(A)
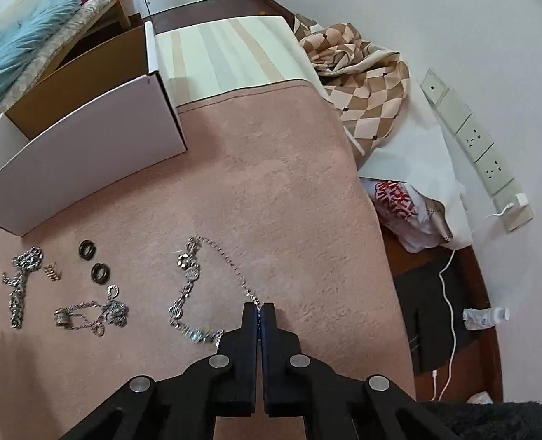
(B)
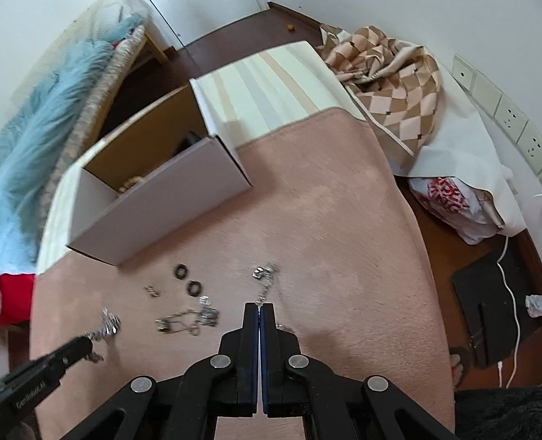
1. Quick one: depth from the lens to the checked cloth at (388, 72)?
About 55.5cm.
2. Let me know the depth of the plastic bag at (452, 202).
About 43.2cm.
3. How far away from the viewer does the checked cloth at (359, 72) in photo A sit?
About 57.3cm.
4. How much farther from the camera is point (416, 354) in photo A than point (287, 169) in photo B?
24.6cm.
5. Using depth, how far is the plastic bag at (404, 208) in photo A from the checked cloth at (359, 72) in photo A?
About 38.9cm.
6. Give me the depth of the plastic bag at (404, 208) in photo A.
About 46.9cm.
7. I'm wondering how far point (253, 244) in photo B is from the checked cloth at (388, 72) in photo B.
About 64.6cm.
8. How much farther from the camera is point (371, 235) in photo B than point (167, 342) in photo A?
6.0cm.
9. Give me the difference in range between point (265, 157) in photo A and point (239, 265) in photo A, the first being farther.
About 3.2cm.
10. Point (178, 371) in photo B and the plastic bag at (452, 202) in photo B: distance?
About 55.1cm.
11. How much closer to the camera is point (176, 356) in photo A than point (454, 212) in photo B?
33.2cm.
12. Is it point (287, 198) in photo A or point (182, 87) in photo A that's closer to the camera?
Point (287, 198) in photo A.
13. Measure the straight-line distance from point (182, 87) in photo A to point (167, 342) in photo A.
About 21.8cm.
